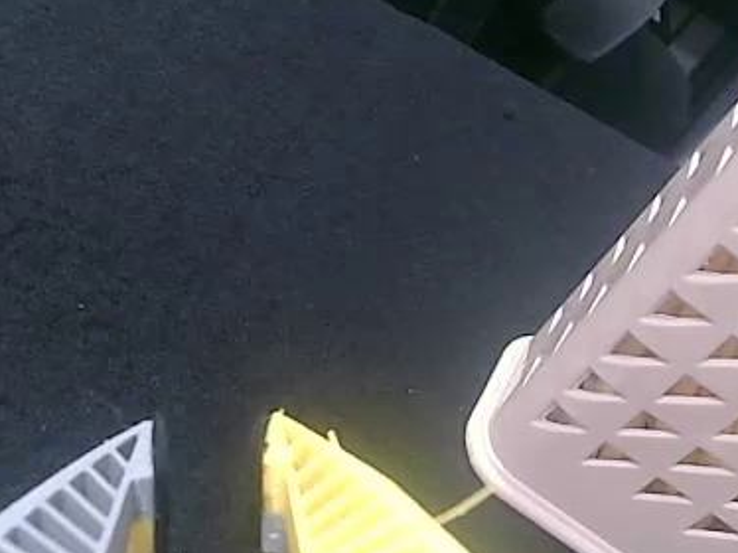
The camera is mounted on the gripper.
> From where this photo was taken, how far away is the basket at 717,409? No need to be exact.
It's roughly 9 inches from the lens.
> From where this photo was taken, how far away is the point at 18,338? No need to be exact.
It's roughly 9 inches from the lens.
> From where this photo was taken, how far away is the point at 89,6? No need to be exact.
It's roughly 13 inches from the lens.
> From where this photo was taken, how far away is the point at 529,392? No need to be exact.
It's roughly 10 inches from the lens.
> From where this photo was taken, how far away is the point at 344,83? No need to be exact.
It's roughly 15 inches from the lens.
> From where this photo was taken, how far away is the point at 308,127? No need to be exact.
It's roughly 14 inches from the lens.
